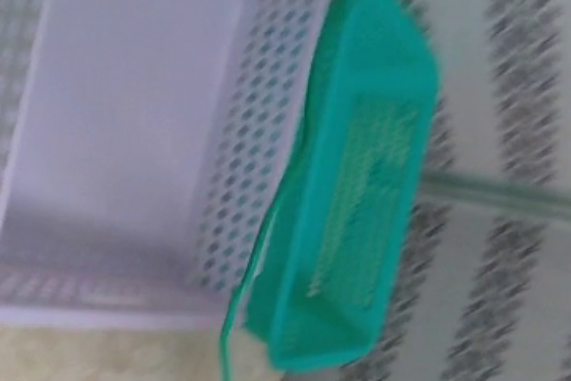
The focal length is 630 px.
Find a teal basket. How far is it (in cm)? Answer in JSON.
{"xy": [324, 283], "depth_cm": 76.4}
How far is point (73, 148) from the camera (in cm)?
43.0
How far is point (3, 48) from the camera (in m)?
0.317
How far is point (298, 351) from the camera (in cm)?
59.5
